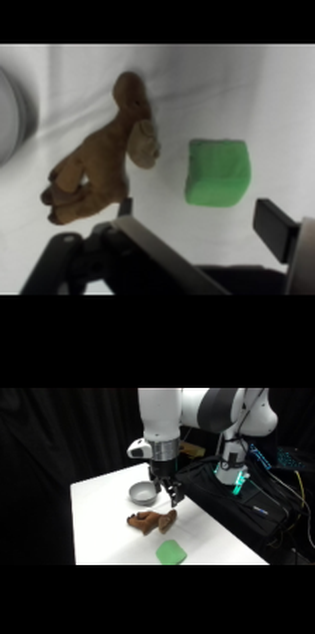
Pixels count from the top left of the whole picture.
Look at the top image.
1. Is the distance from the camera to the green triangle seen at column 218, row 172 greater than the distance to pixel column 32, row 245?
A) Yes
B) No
B) No
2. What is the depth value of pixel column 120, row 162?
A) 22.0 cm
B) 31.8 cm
B) 31.8 cm
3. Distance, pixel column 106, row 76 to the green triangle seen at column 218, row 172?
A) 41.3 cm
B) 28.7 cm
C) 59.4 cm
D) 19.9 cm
D) 19.9 cm
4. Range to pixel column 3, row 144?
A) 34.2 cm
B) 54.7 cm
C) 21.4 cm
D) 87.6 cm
A) 34.2 cm
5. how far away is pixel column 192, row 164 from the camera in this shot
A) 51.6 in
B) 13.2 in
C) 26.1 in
B) 13.2 in
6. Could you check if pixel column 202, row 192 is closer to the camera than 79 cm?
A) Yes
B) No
A) Yes
